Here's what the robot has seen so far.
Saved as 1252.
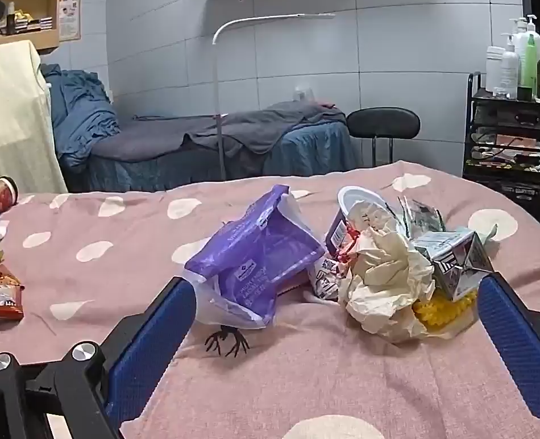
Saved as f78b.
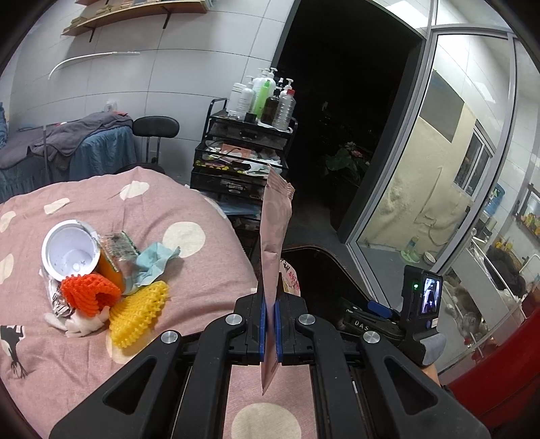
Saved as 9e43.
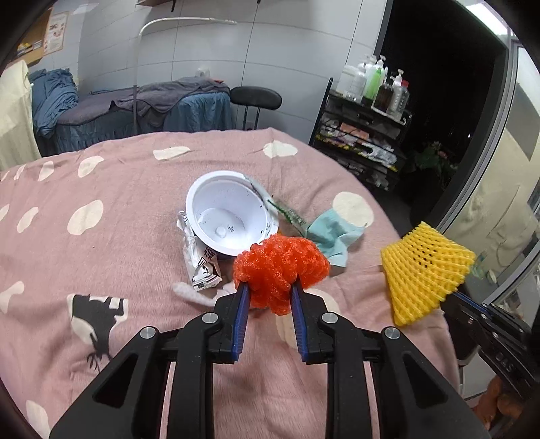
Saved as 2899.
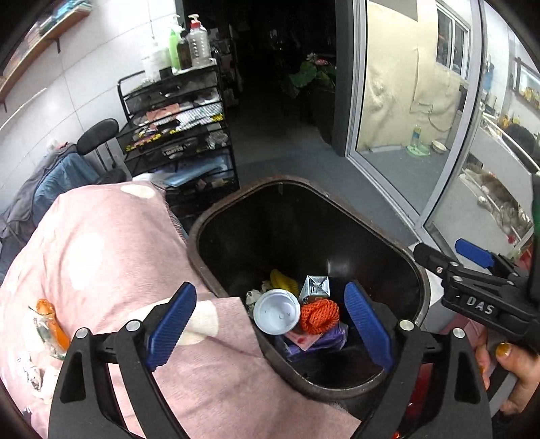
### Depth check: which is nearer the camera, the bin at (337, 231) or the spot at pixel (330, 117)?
bin at (337, 231)

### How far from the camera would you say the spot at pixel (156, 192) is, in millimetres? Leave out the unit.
346

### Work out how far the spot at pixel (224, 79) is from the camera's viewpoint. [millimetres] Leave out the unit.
2353

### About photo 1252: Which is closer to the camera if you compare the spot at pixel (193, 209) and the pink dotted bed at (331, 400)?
pink dotted bed at (331, 400)

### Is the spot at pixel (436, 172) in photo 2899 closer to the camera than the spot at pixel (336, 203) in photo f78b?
Yep.

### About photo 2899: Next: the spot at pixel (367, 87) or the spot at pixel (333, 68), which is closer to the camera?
spot at pixel (367, 87)

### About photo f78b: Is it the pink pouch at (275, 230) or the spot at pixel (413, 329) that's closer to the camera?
pink pouch at (275, 230)

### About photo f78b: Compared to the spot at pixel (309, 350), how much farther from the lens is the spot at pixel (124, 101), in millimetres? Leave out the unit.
845

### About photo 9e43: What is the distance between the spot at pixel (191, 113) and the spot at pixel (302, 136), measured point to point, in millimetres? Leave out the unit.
729

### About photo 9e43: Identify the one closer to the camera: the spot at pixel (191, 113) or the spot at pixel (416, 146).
spot at pixel (191, 113)

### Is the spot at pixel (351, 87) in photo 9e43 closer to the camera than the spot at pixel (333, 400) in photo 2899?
Nope.

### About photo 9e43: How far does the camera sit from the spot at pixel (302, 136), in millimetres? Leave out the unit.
1219

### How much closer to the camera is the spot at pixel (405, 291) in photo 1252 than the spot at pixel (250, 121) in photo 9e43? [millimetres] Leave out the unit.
925

